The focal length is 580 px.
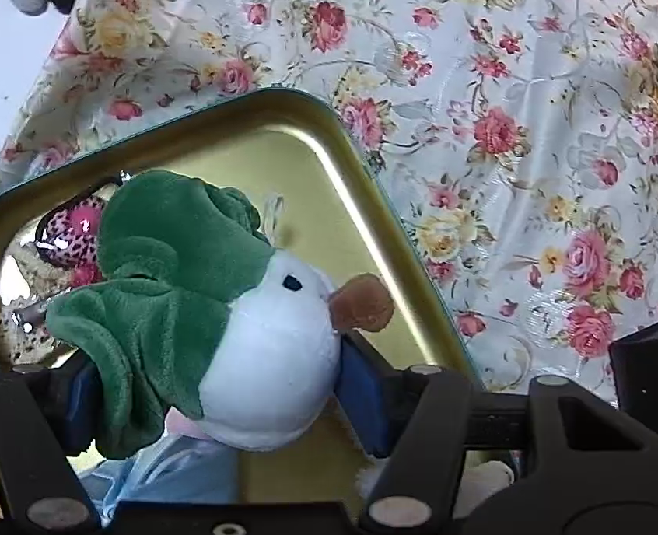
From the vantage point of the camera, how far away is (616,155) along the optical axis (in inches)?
10.47

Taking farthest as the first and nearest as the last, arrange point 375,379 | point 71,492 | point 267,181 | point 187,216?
point 267,181
point 187,216
point 375,379
point 71,492

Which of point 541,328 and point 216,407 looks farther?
point 541,328

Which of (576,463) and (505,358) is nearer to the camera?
(576,463)

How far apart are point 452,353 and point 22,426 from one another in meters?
0.23

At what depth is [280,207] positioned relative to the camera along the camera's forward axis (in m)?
0.30

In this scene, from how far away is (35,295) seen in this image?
243 millimetres

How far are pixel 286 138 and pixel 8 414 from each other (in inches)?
9.64

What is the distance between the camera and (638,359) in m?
0.23

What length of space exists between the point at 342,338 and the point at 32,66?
10.58 inches

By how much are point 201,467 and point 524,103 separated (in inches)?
8.77

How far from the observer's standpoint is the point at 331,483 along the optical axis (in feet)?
0.89

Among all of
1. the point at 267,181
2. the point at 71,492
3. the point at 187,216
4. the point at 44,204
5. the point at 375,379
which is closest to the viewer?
the point at 71,492

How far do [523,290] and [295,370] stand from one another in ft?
0.54

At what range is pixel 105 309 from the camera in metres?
0.13

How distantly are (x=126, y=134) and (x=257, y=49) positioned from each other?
9.2 cm

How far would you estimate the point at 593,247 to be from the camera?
257 millimetres

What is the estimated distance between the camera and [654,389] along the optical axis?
0.23 metres

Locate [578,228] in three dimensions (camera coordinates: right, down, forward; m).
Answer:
(0.119, -0.016, 0.258)

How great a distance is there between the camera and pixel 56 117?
10.06 inches

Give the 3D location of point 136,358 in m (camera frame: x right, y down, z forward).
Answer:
(-0.042, 0.021, 0.124)

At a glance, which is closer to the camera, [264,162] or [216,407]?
[216,407]

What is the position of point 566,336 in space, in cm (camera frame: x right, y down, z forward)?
(11.2, 3.4, 25.5)
